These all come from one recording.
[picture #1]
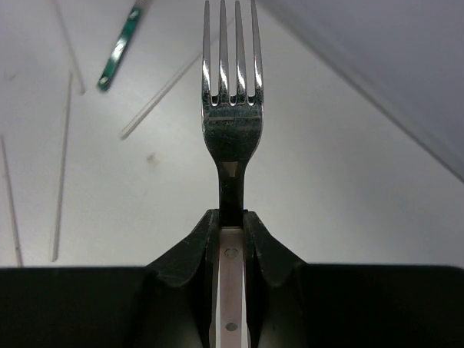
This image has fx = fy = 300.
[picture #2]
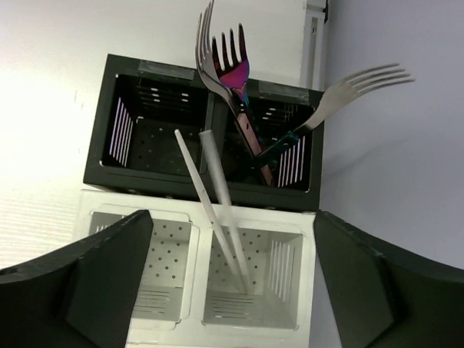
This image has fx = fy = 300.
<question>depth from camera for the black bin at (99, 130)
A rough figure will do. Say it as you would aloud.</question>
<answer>twenty-three centimetres</answer>
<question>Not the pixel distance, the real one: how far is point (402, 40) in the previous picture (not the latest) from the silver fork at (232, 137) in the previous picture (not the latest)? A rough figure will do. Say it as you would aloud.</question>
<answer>thirty-five centimetres</answer>
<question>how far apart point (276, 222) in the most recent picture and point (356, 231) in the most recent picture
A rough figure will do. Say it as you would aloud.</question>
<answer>fourteen centimetres</answer>
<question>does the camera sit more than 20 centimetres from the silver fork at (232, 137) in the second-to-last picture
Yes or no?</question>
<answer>no</answer>
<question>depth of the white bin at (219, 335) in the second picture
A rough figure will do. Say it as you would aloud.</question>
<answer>twenty-three centimetres</answer>
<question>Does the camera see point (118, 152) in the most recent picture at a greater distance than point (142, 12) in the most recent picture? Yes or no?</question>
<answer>no</answer>
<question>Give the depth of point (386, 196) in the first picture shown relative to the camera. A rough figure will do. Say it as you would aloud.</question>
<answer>forty-two centimetres</answer>
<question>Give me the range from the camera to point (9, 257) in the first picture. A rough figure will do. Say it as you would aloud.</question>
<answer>thirty-four centimetres</answer>
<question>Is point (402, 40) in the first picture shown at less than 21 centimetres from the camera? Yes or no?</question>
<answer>no</answer>
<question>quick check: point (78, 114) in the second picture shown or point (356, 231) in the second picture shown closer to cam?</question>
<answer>point (356, 231) in the second picture shown</answer>
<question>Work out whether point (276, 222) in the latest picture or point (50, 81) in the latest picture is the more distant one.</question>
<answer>point (50, 81) in the latest picture</answer>
